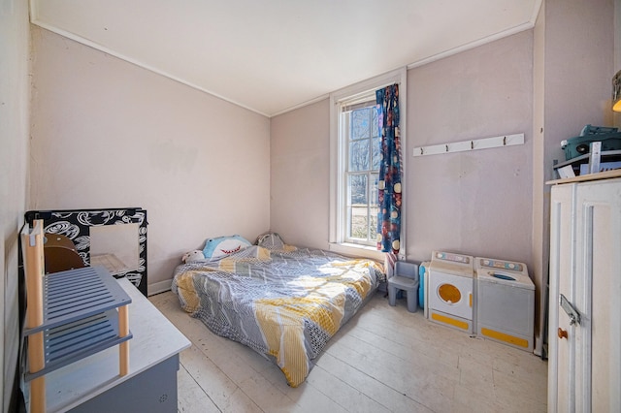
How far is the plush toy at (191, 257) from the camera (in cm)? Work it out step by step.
Opposite edges: (181, 259), (205, 257)
True size: about 30.6 cm
Size in pixels = sqrt((205 - 181)^2 + (259 - 257)^2) = 24 px
Focal length: about 220 px
Depth = focal length * true size / size in pixels = 220 * 30.6 / 24 = 280.5 cm
